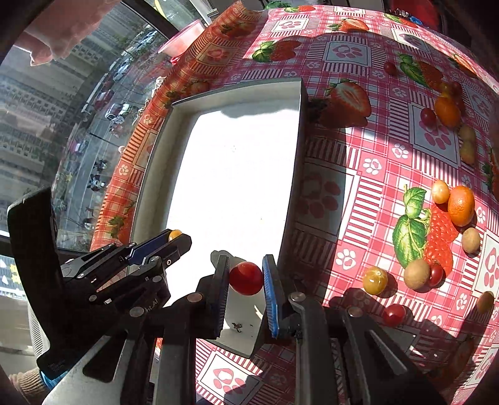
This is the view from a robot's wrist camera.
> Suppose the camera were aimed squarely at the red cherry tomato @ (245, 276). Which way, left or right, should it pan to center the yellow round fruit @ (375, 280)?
right
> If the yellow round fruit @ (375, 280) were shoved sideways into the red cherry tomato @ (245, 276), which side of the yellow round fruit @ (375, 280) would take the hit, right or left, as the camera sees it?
left
